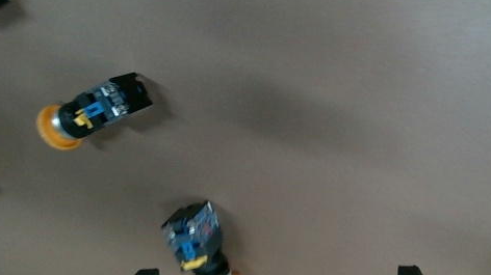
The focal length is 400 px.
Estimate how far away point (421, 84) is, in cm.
28.5
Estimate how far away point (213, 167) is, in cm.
33.2
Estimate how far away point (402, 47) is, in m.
0.280
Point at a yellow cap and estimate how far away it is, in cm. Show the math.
Location: (48, 132)
Endpoints: (42, 110), (69, 149)
Apparent span = √((69 - 42)² + (149 - 110)²) = 47 px
True span ≈ 3.6 cm
Distance from the camera = focal length × true span / apparent span = 400 × 3.6 / 47 = 30.6 cm
